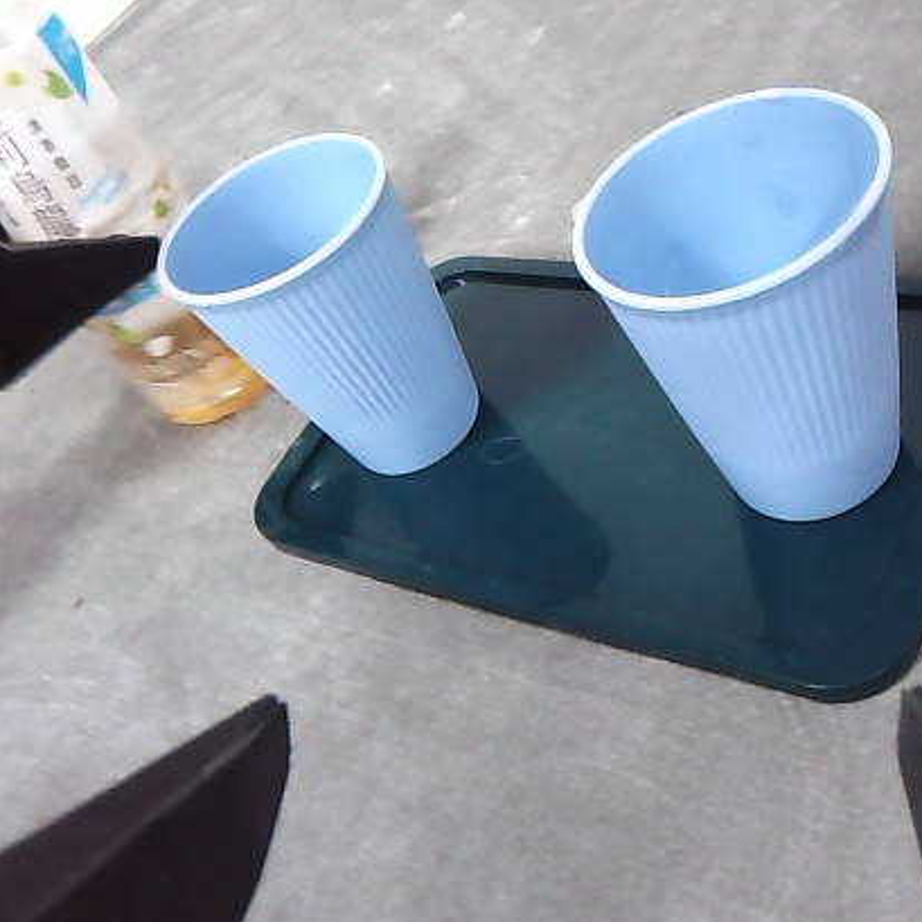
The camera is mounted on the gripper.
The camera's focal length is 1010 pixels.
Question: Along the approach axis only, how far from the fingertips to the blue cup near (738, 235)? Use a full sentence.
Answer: Moving straight along its axis, the tool tip reaches the level of the blue cup near (738, 235) after 0.216 metres.

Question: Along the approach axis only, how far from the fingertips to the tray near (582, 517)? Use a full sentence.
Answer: Moving straight along its axis, the tool tip reaches the level of the tray near (582, 517) after 0.226 metres.

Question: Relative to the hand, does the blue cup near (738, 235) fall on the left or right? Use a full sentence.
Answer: For alignment with the blue cup near (738, 235), the direction of travel is right.

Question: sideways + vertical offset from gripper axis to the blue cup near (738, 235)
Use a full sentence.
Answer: Aligning the claw with the blue cup near (738, 235) in the end effector's frame takes 0.044 metres to the right and 0.029 metres up.

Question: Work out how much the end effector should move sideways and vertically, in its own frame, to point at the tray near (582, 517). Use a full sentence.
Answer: To line the gripper up with the tray near (582, 517) in its own frame, it should move 0.004 metres to the left and 0.070 metres down.

